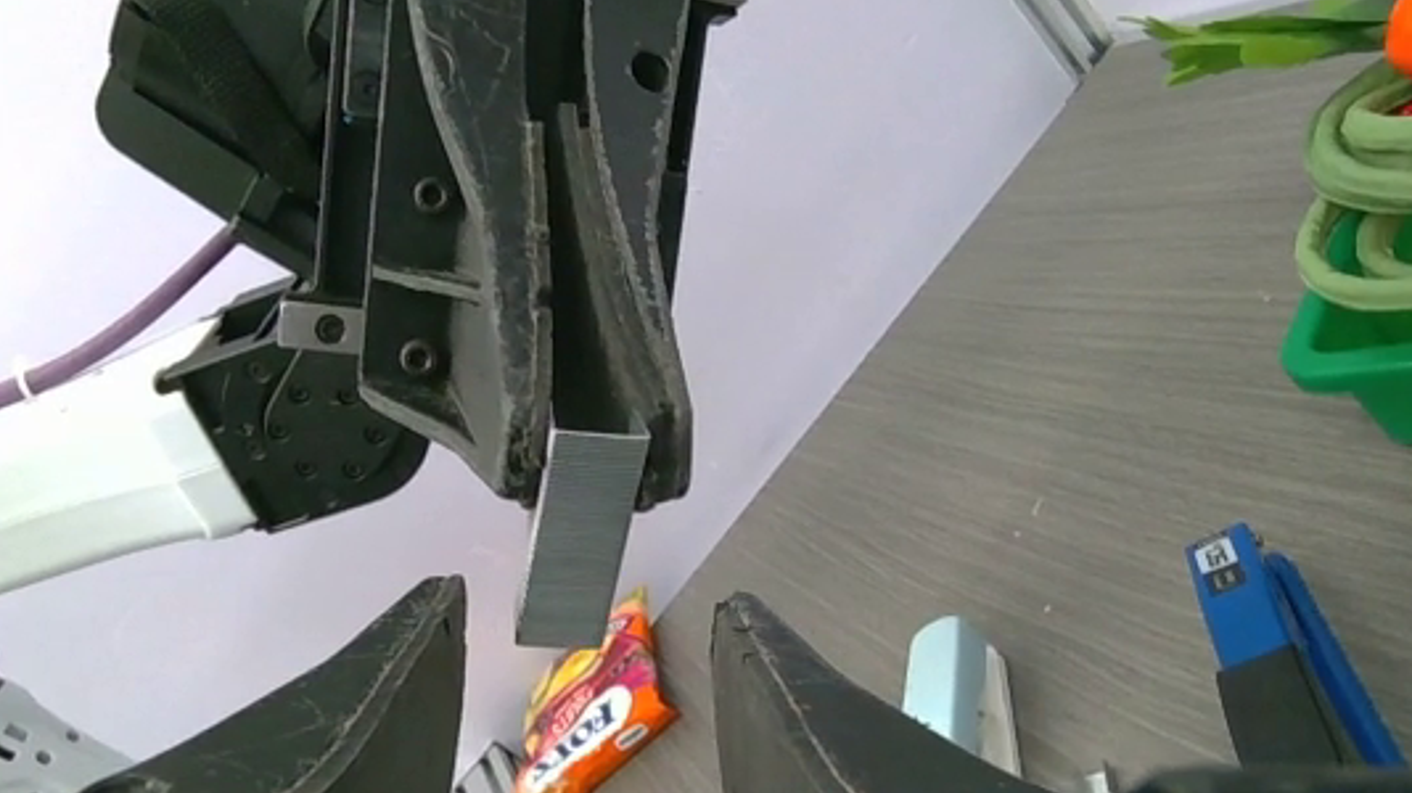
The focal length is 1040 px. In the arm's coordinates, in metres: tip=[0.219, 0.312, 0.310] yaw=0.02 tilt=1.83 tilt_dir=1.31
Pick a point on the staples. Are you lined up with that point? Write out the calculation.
Staples: at (583, 535)
Where the gripper would land, going straight down: (584, 610)
Error right in the picture ≈ 0.011 m
Error up in the picture ≈ -0.004 m
Picture right, in the arm's axes = (cos(yaw), sin(yaw)) = (cos(0.02), sin(0.02)) = (1.000, 0.020)
Picture up, in the arm's axes = (-sin(yaw), cos(yaw)) = (-0.020, 1.000)
Move = error right * picture right + error up * picture up = 0.011 * (1.000, 0.020) + (-0.004) * (-0.020, 1.000) = (0.011, -0.004) m
Goal = tip + move = (0.219, 0.312) + (0.011, -0.004) = (0.230, 0.308) m
Distance to move = sqrt(0.011^2 + (-0.004)^2) = 0.012 m
Lined up (within 0.02 m)? 0.012 < 0.02, so yes
